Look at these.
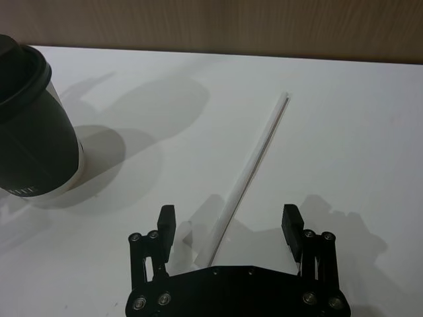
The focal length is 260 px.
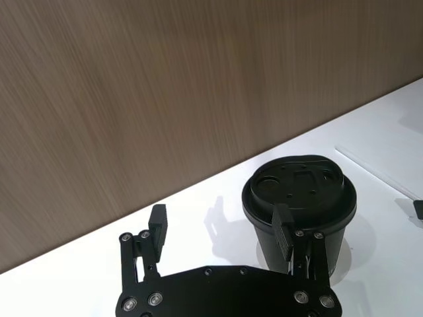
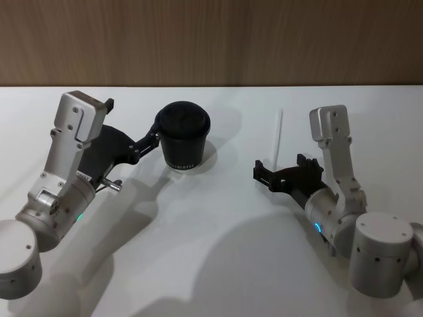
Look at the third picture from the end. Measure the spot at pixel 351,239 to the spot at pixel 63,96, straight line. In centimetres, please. Straight line: 32.4 centimetres.
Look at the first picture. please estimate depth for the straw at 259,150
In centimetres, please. Roughly 23.2 centimetres.
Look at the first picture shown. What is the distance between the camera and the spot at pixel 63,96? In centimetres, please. Roughly 30.1 centimetres from the viewpoint.
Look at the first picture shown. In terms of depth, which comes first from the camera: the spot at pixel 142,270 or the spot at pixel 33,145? The spot at pixel 142,270, by the look of it.
